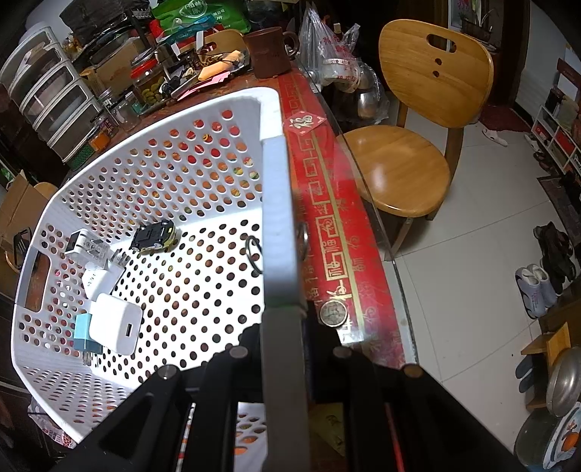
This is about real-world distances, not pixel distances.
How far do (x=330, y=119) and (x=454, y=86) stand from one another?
1.810 feet

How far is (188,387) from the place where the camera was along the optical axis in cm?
6.2

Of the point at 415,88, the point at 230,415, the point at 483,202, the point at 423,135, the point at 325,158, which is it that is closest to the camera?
the point at 230,415

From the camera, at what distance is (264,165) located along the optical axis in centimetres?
8.8

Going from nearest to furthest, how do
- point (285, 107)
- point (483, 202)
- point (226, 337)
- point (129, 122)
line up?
point (226, 337), point (285, 107), point (129, 122), point (483, 202)

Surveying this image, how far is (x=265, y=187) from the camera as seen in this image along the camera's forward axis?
0.082 metres

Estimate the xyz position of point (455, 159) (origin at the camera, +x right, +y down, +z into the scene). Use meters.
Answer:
(0.600, -0.285, 0.658)

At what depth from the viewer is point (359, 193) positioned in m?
0.227

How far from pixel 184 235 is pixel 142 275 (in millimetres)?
67

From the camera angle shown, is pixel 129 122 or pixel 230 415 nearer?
pixel 230 415

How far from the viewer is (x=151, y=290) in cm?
20.6

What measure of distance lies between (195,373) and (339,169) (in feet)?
0.773

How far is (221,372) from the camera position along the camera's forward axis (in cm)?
6.6

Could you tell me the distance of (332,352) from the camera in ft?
0.253

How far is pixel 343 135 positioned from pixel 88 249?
0.335 m

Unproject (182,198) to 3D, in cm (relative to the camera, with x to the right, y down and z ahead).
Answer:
(-10.6, -3.8, 21.0)

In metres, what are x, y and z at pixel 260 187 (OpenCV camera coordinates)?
(-0.027, -0.044, 0.206)

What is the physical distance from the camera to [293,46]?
42.2 centimetres

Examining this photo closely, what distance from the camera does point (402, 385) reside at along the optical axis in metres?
0.059

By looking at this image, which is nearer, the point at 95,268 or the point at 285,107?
the point at 95,268

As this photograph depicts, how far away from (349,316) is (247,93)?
17.7cm

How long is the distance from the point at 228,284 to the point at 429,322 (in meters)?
0.934

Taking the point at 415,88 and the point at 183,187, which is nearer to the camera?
the point at 183,187
